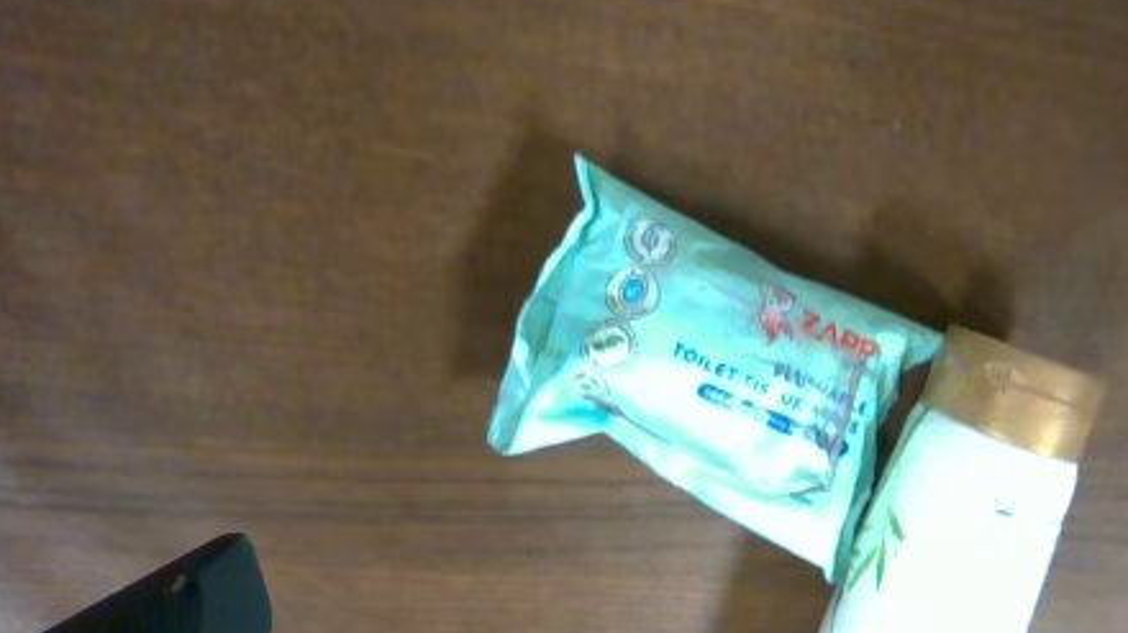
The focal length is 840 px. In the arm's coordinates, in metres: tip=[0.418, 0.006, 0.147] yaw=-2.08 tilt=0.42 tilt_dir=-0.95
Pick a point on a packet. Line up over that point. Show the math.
Packet: at (696, 354)
Spot straight below the gripper: (593, 377)
Gap right in the picture ≈ 0.028 m
Gap up in the picture ≈ 0.005 m
Picture right, in the arm's axes = (cos(yaw), sin(yaw)) = (cos(-2.08), sin(-2.08)) = (-0.487, -0.873)
Picture up, in the arm's axes = (-sin(yaw), cos(yaw)) = (0.873, -0.487)
Move = gap right × picture right + gap up × picture up = 0.028 × (-0.487, -0.873) + 0.005 × (0.873, -0.487) = (-0.009, -0.027) m
New position = tip + move = (0.418, 0.006) + (-0.009, -0.027) = (0.409, -0.021) m
Distance to move = √((-0.009)² + (-0.027)²) = 0.028 m
Lined up before moving (within 0.02 m)? 0.028 ≥ 0.02, so no
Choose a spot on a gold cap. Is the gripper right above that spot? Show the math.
Gold cap: at (1003, 388)
Spot straight below the gripper: (593, 377)
Gap right in the picture ≈ 0.115 m
Gap up in the picture ≈ -0.005 m
Picture right, in the arm's axes = (cos(yaw), sin(yaw)) = (cos(-2.08), sin(-2.08)) = (-0.487, -0.873)
Picture up, in the arm's axes = (-sin(yaw), cos(yaw)) = (0.873, -0.487)
Move = gap right × picture right + gap up × picture up = 0.115 × (-0.487, -0.873) + (-0.005) × (0.873, -0.487) = (-0.060, -0.098) m
New position = tip + move = (0.418, 0.006) + (-0.060, -0.098) = (0.358, -0.092) m
Distance to move = √((-0.060)² + (-0.098)²) = 0.115 m
Lined up (within 0.02 m)? 0.115 ≥ 0.02, so no
